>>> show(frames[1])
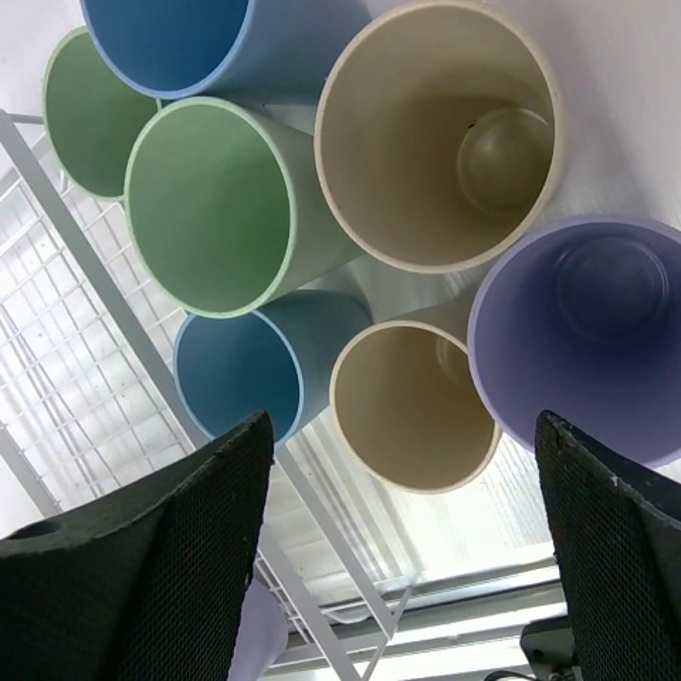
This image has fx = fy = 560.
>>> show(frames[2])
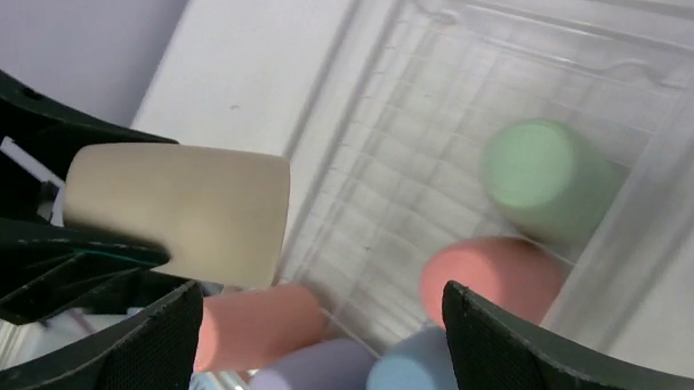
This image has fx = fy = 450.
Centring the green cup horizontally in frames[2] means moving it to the left.
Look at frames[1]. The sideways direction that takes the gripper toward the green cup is left.
